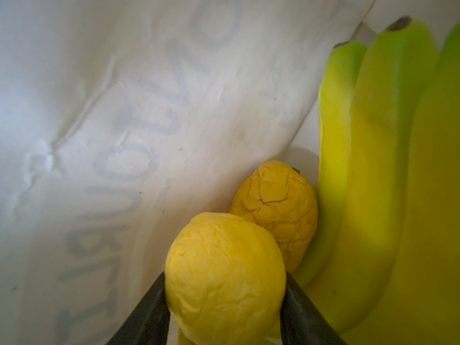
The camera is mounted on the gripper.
> Suppose someone pokes the bag at 88,120 so it slides right in the picture; does it go toward the centre or away from the centre of the frame?
toward the centre
> Put a dot at the midpoint of the lemon at 220,255 and the bananas at 382,150: is the bananas at 382,150 to the dot's right or left?
right
> If the image is given a quarter turn counterclockwise, would the bananas at 382,150 end up below or above the lemon at 220,255?
above
